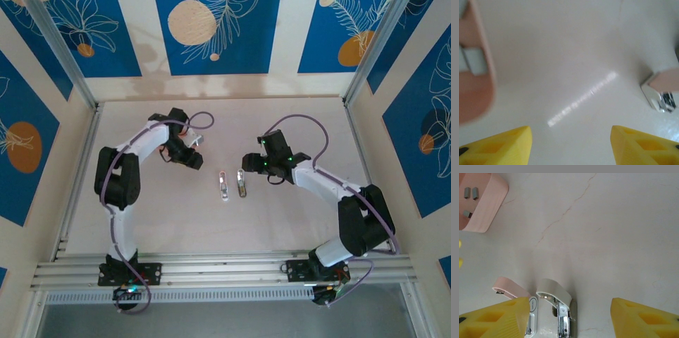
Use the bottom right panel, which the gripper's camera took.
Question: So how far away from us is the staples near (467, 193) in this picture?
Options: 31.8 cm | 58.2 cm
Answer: 31.8 cm

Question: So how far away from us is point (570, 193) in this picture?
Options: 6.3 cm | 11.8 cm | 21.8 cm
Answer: 21.8 cm

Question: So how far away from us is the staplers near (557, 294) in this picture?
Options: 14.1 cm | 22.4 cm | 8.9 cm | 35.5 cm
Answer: 14.1 cm

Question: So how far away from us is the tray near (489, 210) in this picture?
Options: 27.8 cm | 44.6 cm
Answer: 27.8 cm

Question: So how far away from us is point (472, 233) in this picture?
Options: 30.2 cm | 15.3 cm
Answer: 30.2 cm

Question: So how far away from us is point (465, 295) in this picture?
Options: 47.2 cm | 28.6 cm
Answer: 28.6 cm

